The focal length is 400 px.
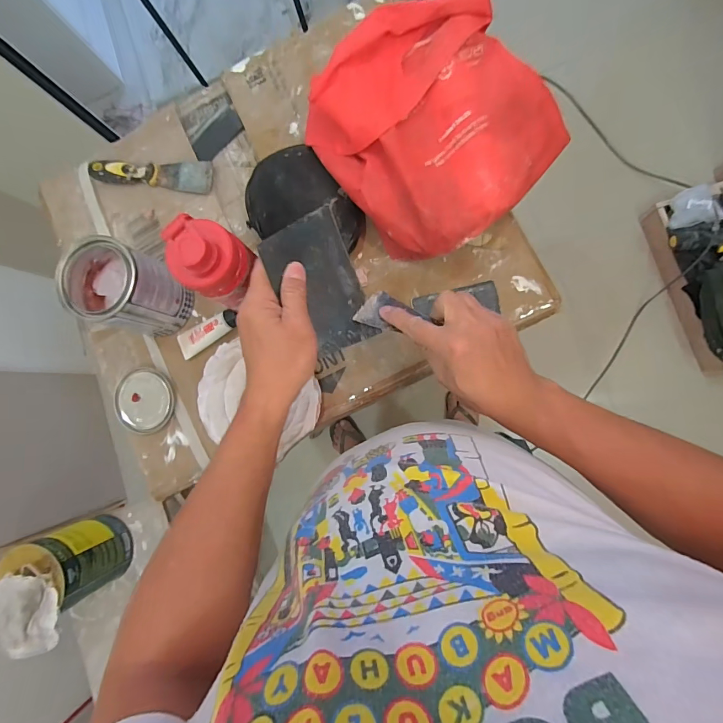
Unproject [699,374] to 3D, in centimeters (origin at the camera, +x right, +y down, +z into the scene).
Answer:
(107.5, 4.2, 129.2)

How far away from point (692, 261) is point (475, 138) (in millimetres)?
1159

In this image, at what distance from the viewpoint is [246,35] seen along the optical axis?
1563mm

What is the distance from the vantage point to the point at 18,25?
121.6cm

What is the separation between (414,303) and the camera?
0.554 m

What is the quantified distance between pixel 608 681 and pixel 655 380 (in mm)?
1541

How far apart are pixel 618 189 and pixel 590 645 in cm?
159.9

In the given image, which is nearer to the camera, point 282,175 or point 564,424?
point 564,424

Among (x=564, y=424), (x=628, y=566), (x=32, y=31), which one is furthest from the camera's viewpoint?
(x=32, y=31)

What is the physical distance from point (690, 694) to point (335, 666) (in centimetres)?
13.6

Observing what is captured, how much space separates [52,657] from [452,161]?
156.3 cm

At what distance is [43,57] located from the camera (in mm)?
1292

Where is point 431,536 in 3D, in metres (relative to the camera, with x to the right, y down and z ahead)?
(0.045, 0.112, 0.258)

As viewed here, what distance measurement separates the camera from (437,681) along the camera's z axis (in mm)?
178

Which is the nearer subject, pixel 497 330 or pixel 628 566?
pixel 628 566

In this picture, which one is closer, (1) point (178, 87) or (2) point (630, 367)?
(2) point (630, 367)

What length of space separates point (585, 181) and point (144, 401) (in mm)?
1589

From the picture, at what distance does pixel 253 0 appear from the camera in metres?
1.569

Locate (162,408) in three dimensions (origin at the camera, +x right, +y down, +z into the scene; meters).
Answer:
(-0.293, 0.069, 0.587)

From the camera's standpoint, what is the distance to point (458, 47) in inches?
17.62

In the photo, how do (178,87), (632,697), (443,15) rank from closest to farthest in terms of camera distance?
(632,697), (443,15), (178,87)

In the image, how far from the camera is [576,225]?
1.525 metres

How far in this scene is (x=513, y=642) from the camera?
17.8cm
